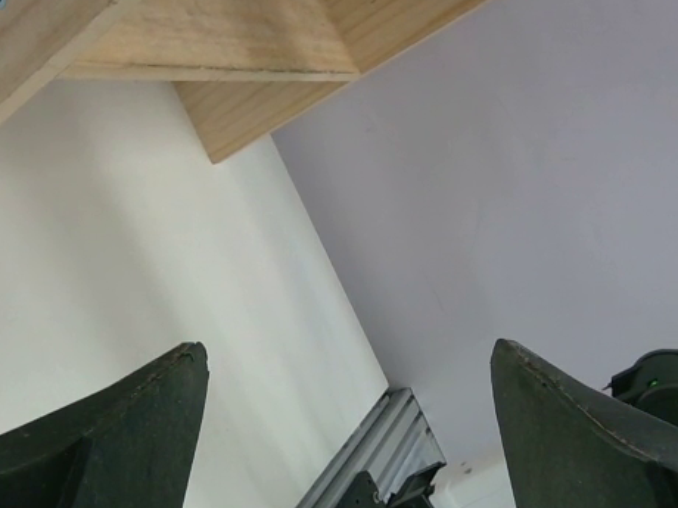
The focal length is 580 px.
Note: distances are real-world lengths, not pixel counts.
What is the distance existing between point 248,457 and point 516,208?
0.47 m

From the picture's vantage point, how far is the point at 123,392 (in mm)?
106

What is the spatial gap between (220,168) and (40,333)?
1.068 ft

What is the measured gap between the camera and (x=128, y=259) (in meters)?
0.53

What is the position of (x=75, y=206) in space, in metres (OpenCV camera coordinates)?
(-0.231, -0.041, 0.507)

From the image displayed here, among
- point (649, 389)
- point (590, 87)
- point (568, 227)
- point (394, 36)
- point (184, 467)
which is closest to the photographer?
point (184, 467)

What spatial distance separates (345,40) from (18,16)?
381 mm

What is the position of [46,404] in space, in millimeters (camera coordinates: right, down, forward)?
(-215, 111, 417)

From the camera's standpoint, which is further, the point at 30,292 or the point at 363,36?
the point at 363,36

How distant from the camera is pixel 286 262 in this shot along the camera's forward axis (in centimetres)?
75.1

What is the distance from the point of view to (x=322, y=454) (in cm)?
66.4

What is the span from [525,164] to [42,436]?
73.7 cm

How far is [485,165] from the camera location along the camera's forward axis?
0.77 metres

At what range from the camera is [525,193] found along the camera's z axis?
75.8 centimetres

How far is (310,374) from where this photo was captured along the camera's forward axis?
70.2 cm

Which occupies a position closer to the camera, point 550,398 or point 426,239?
point 550,398

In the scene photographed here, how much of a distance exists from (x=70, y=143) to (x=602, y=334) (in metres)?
0.68

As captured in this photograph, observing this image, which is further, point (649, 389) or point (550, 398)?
point (649, 389)

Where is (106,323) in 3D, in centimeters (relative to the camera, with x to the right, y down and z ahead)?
(-19.8, 5.9, 48.8)

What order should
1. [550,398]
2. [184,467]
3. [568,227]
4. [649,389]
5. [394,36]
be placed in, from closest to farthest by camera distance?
[550,398] → [184,467] → [649,389] → [394,36] → [568,227]

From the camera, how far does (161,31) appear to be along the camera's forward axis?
34.0cm

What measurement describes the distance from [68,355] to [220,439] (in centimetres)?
16.9

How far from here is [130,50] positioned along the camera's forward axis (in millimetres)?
311
